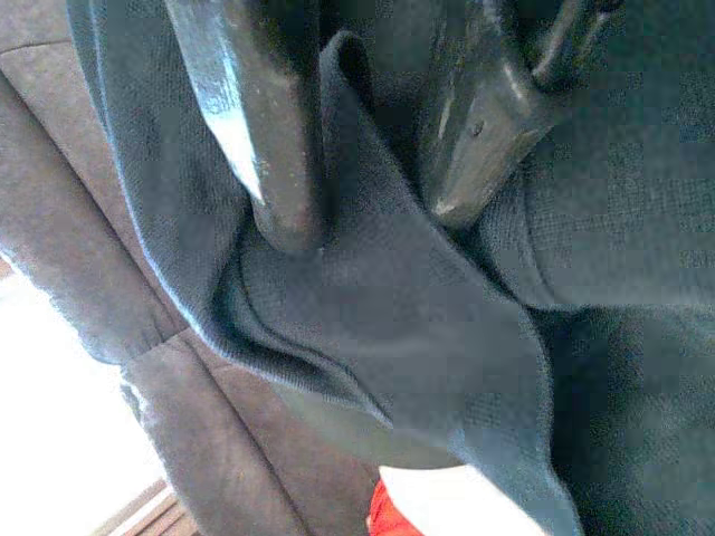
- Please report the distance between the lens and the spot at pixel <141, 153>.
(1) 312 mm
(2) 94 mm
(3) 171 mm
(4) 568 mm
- 2
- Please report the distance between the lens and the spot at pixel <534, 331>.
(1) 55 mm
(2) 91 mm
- 2
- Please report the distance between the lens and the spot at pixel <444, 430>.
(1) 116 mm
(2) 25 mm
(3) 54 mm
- 1
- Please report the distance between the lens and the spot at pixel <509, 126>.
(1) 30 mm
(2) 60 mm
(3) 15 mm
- 2
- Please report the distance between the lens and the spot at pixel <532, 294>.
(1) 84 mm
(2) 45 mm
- 1
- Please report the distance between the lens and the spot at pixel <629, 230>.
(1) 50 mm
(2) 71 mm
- 2
